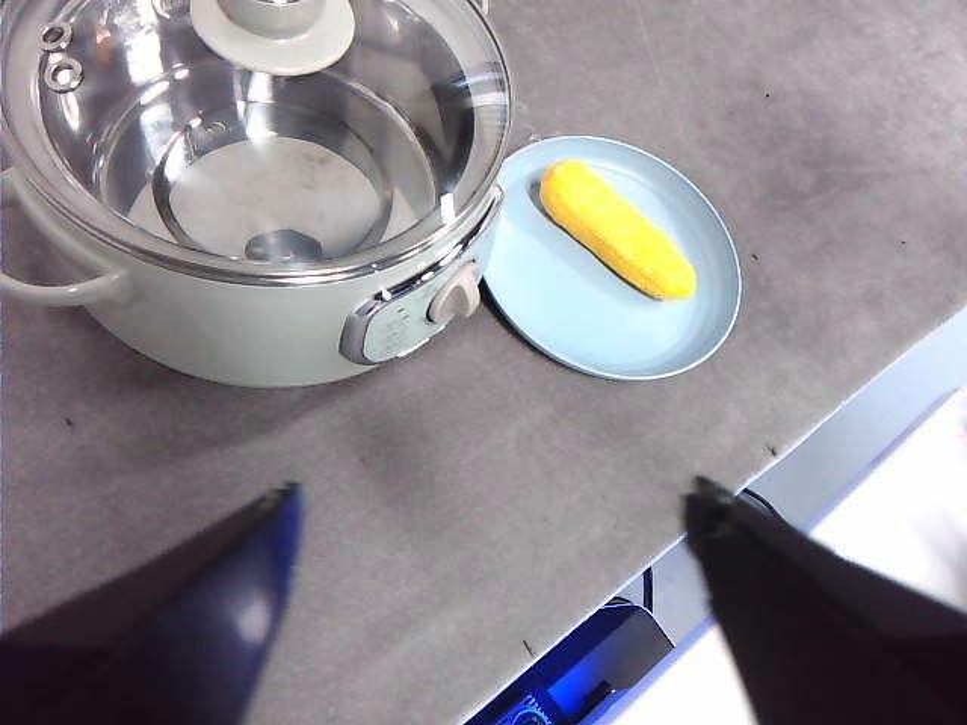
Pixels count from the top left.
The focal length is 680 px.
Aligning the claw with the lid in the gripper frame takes 4.1 centimeters left and 8.0 centimeters up.
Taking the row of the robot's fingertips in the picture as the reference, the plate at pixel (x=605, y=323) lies above it.
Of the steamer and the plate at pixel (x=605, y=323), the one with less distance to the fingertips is the steamer.
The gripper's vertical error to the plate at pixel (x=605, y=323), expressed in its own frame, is 6.9 centimeters down.
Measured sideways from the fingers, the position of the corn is 8.7 centimeters right.
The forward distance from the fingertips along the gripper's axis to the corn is 37.1 centimeters.
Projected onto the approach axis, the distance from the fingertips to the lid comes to 32.4 centimeters.
